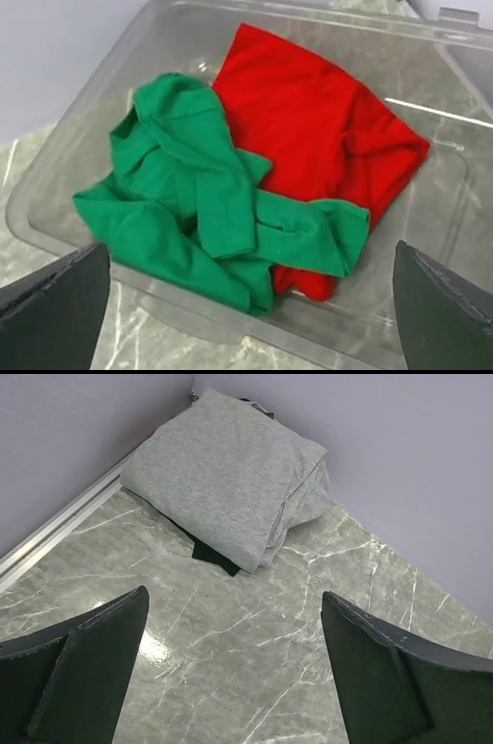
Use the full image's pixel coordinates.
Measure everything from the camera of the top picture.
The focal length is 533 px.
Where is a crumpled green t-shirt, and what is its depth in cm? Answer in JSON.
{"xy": [204, 201], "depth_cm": 44.9}
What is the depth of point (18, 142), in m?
0.63
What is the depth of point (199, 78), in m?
0.60
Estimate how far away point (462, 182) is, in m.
0.47
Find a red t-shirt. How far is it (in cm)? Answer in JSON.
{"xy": [318, 119], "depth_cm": 50.7}
